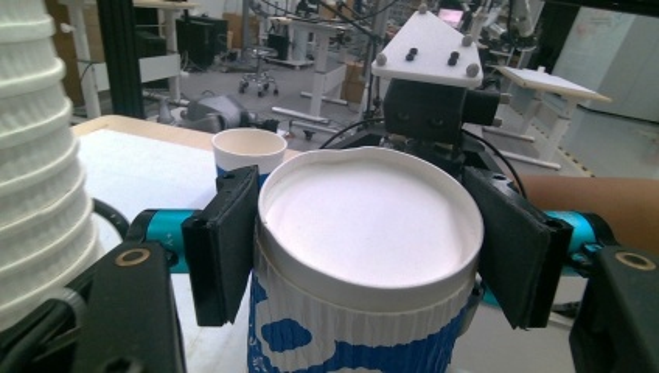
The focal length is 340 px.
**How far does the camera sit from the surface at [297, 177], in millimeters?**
~106 millimeters

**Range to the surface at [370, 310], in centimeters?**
~7.2 centimeters

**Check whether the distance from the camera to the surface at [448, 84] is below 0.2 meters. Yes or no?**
yes

